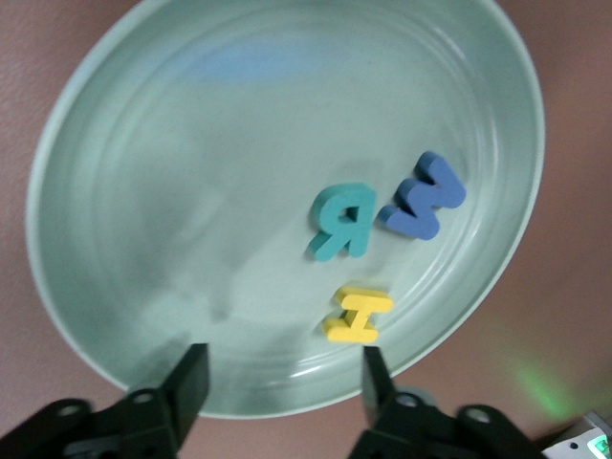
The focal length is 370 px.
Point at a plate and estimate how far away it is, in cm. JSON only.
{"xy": [68, 191], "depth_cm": 11.6}
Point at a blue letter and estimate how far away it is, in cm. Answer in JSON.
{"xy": [423, 197], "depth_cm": 16.7}
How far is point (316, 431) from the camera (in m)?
0.259
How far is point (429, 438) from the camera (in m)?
0.102
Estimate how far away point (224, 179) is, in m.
0.141
